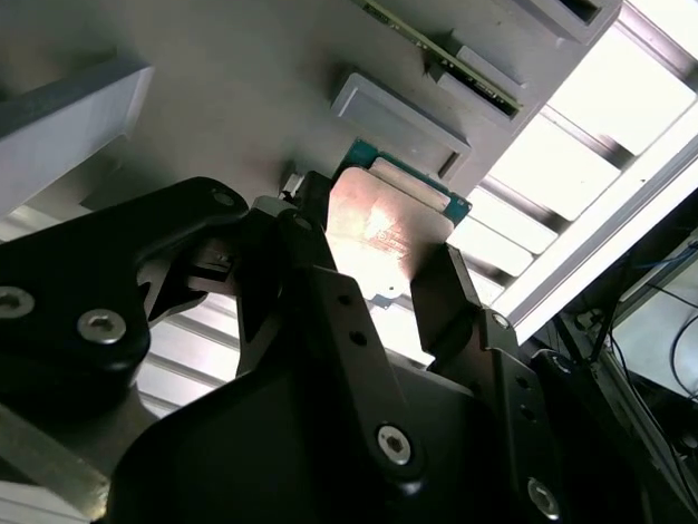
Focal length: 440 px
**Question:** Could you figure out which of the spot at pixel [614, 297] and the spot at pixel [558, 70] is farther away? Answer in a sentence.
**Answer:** In this photo, of the spot at pixel [614, 297] and the spot at pixel [558, 70], the more distant one is the spot at pixel [614, 297].

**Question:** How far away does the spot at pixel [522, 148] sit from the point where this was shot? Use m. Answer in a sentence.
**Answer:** The picture puts the spot at pixel [522, 148] at a depth of 0.197 meters.

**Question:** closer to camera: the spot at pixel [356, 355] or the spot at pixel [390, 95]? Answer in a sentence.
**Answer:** Comparing how far the spot at pixel [356, 355] and the spot at pixel [390, 95] are from the camera, the nearer is the spot at pixel [356, 355].

